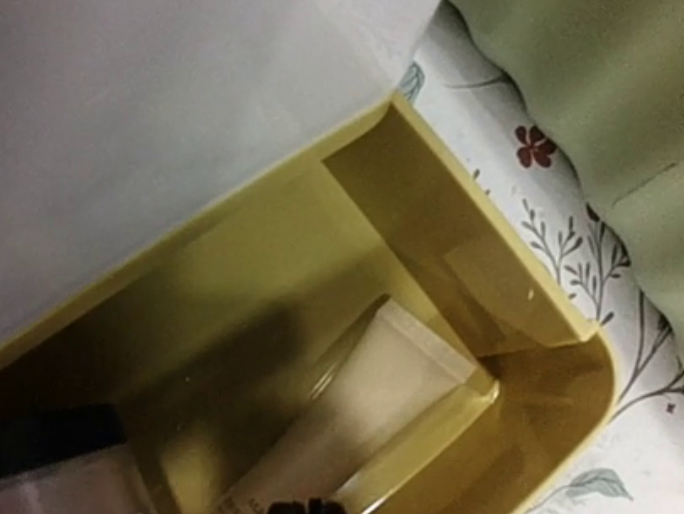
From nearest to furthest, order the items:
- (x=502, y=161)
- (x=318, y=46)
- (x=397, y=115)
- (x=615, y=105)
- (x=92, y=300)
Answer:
(x=318, y=46), (x=92, y=300), (x=397, y=115), (x=615, y=105), (x=502, y=161)

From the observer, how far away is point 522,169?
18.3cm

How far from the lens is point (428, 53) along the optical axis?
0.613ft

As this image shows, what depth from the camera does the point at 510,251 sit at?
0.351 ft

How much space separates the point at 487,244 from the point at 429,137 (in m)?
0.024

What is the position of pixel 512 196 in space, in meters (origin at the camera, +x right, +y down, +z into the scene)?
(0.055, -0.019, 0.180)

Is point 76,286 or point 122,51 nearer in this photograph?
point 122,51

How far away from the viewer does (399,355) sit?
143 millimetres

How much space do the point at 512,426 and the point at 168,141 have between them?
106 mm

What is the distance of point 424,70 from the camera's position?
0.185 m

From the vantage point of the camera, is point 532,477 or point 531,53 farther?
point 531,53

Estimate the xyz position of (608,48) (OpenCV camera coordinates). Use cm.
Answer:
(6.4, -4.9, 12.1)

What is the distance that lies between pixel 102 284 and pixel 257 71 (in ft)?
0.139

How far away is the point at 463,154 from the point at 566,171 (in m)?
0.038

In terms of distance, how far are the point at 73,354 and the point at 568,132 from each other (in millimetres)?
152

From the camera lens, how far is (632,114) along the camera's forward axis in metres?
0.127

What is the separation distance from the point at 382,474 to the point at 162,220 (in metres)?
0.093

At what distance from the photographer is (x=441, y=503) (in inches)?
4.62

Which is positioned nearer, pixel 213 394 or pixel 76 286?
pixel 76 286

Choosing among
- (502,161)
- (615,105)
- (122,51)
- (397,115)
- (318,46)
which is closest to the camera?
(122,51)

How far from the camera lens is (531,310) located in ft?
0.377

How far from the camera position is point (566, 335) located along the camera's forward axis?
4.30 inches

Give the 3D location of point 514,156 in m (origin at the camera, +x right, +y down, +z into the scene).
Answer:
(0.057, -0.033, 0.183)
